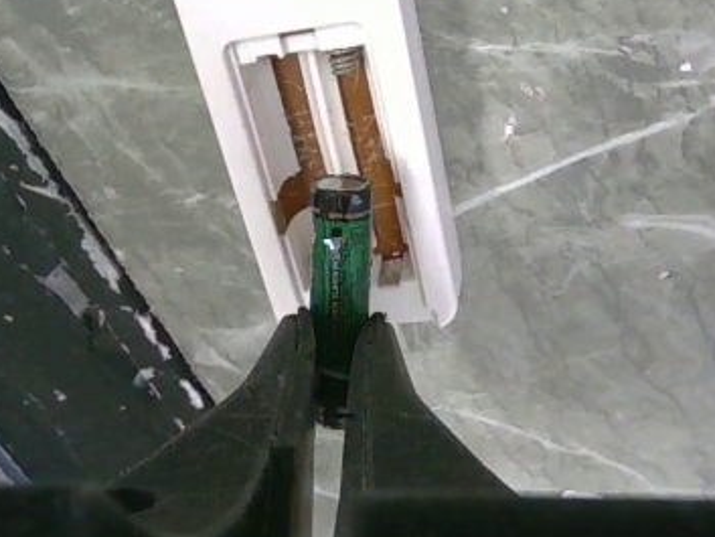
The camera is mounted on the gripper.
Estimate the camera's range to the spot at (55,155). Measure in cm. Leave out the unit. 18.0
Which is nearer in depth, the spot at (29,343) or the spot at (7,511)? spot at (7,511)
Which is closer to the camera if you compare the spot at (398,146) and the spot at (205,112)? spot at (398,146)
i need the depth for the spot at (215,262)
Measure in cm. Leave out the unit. 19.0
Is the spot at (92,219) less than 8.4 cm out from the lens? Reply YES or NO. NO
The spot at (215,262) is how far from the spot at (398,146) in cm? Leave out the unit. 6.1
